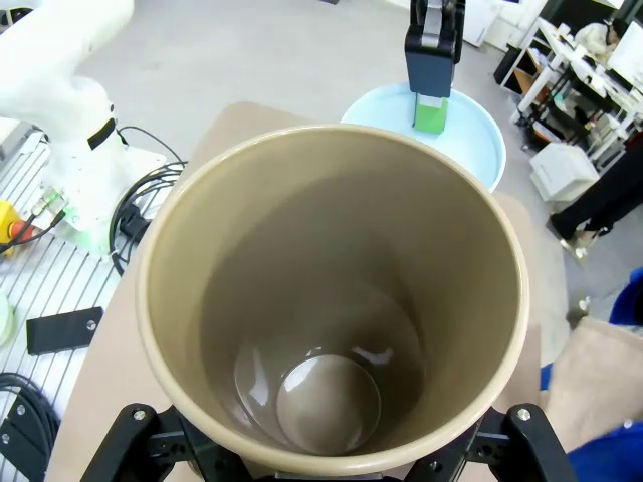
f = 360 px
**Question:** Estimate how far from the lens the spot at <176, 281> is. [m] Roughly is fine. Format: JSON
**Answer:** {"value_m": 0.10}

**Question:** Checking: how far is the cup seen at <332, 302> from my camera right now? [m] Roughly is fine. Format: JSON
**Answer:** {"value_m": 0.16}

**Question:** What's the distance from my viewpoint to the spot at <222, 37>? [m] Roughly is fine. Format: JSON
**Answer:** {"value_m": 2.11}

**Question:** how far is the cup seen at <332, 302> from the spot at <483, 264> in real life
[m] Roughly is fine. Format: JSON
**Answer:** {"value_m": 0.08}

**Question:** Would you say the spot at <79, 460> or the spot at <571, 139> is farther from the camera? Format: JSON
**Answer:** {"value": "spot at <571, 139>"}

